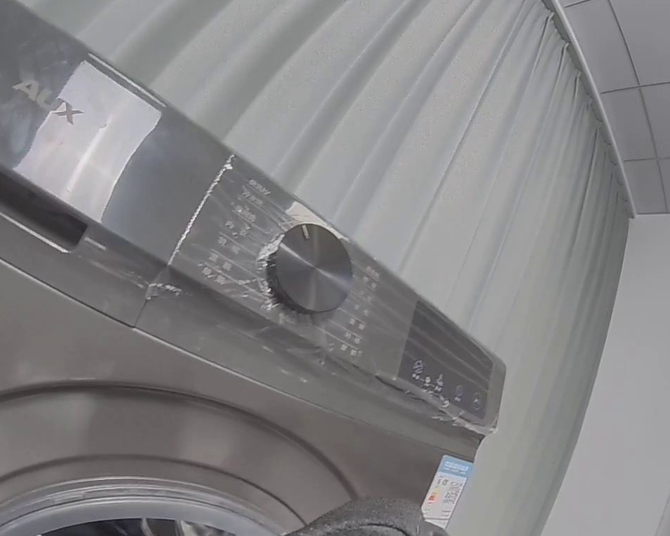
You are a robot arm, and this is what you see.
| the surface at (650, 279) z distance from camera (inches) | 81 |
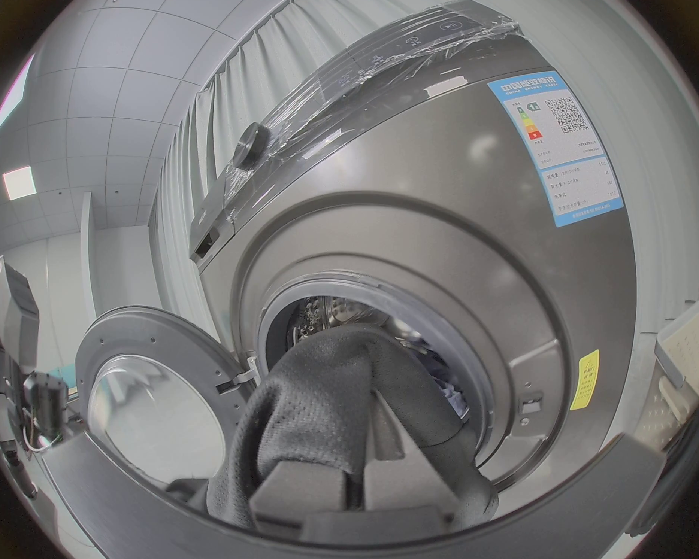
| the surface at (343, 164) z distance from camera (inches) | 6 |
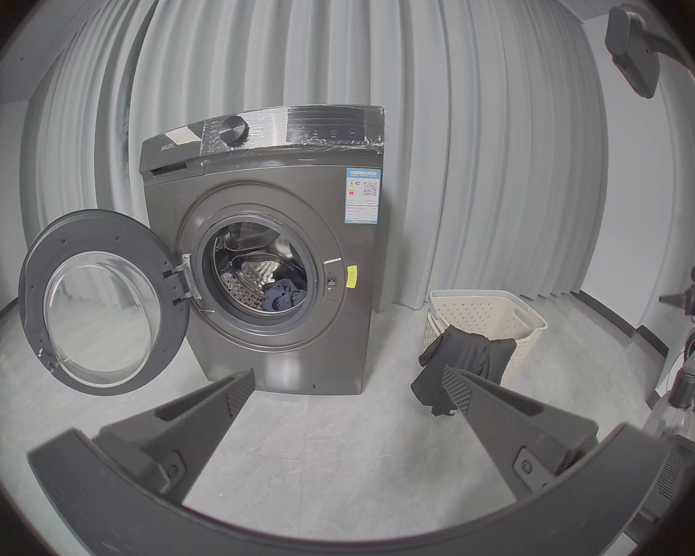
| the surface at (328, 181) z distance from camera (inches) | 14 |
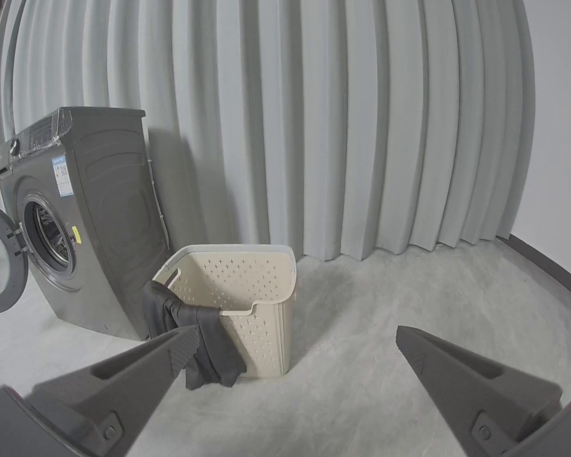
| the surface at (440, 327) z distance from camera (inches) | 27 |
